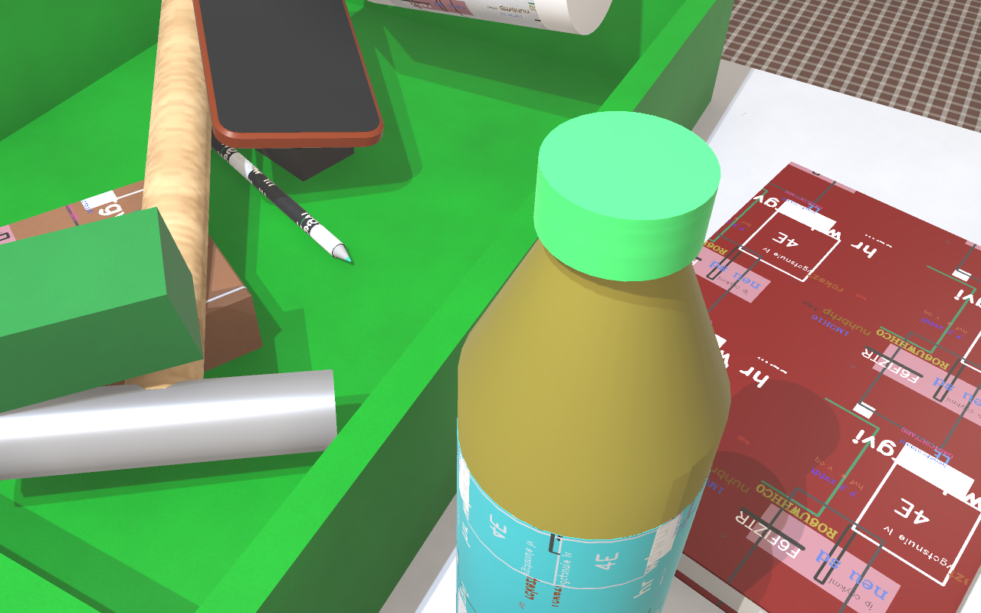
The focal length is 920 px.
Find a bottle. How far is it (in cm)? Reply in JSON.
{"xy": [593, 381], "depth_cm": 16.1}
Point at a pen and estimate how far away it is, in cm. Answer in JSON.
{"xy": [281, 200], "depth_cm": 40.6}
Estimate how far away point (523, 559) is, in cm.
19.4
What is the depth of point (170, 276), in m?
0.265
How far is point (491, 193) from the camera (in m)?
0.424
